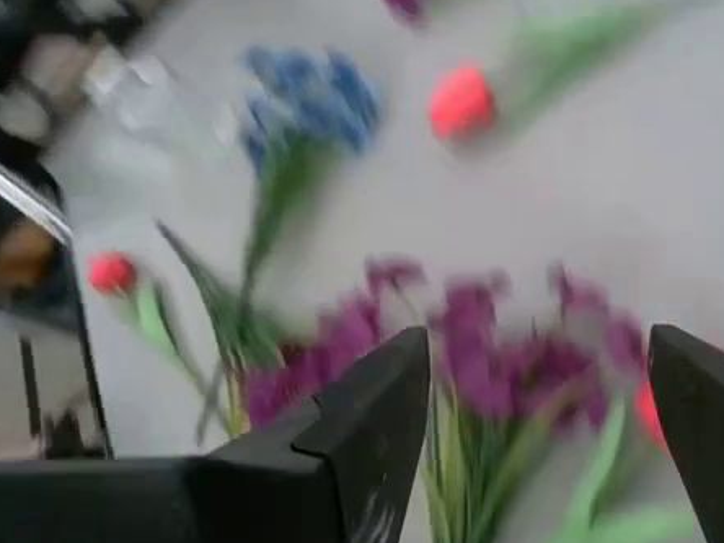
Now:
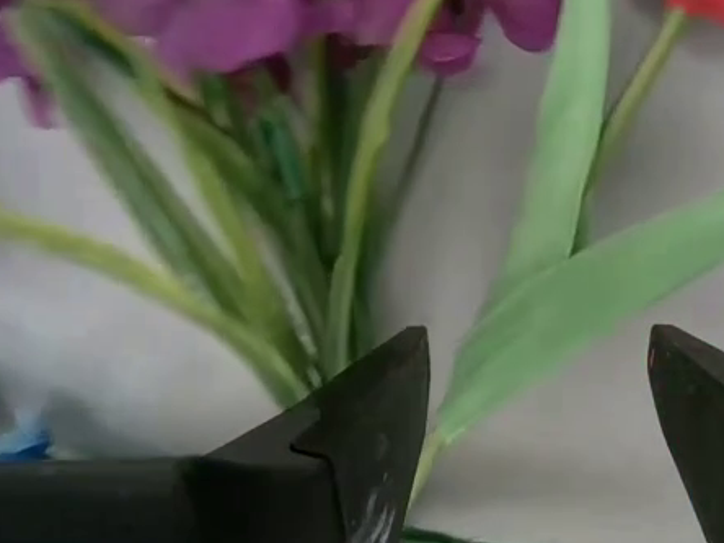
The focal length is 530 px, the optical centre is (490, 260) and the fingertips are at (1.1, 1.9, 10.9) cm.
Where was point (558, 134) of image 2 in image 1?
[592, 469]
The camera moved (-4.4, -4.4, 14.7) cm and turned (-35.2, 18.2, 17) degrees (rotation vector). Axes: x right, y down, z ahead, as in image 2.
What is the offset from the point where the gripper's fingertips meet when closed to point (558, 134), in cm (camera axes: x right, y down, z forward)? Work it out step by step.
In image 1: (592, 469)
Lens distortion: small
With the camera's turn undone = (592, 469) rotated by (35.2, -18.2, -17) degrees = (424, 120)
Disparity in x = 424 - 558 = -134 px
Pixels from centre = 424 - 490 = -66 px
Depth = (focal length · move right - pixels from centre · move ahead) / disparity = (530 · (-4.4) - (-66) · 14.7) / (-134) = (-2332 - (-970.2)) / (-134) = -1361.8 / (-134) = 10.2 cm
Right of the camera = (x - centre x) · depth / focal length = (558 - 490) · 10.2 / 530 = 1.3 cm
Down from the camera = (y - centre y) · depth / focal length = (134 - 260) · 10.2 / 530 = -2.4 cm
Offset = (right, down, depth) - fingertips = (1.3, -2.4, 10.2) - (1.1, 1.9, 10.9) = (0.2, -4.3, -0.7) cm
Would closing now pinch that exact spot? no
